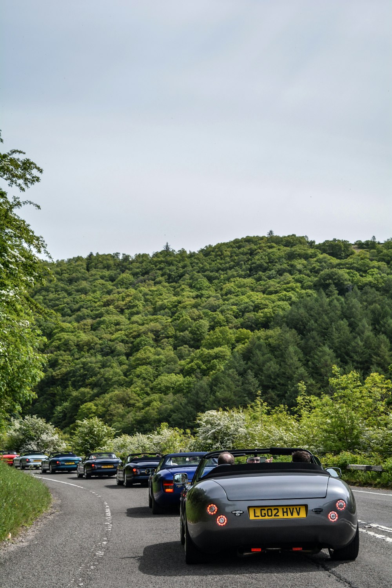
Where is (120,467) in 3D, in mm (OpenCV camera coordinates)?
(-3004, 6926, 24750)

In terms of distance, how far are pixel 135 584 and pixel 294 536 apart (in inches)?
61.5

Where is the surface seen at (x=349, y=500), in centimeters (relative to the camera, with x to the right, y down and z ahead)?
(154, 207, 620)

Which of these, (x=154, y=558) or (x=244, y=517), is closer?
(x=244, y=517)

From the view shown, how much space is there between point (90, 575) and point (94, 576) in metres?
0.07

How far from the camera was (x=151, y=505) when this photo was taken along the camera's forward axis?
48.2 feet

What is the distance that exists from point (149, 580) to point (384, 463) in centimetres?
1721

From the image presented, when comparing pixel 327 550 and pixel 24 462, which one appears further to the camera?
pixel 24 462

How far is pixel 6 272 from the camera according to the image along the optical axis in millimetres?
15016

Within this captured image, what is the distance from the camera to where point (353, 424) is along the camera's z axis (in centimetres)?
2719

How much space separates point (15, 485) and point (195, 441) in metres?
31.1

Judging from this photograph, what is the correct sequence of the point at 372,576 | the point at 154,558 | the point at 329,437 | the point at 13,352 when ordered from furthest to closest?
the point at 329,437 > the point at 13,352 > the point at 154,558 > the point at 372,576

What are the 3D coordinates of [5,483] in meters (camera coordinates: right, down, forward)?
(-3.93, 3.92, 12.77)

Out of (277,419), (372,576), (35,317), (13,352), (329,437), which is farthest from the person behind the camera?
(277,419)

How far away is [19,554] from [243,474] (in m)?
3.51

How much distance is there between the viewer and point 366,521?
1000 cm

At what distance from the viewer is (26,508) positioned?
470 inches

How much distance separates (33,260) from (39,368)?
324cm

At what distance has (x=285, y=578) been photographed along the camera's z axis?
572 centimetres

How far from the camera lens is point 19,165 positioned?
17.8 metres

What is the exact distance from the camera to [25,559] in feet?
24.8

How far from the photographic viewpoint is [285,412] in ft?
135

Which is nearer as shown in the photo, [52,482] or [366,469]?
[366,469]
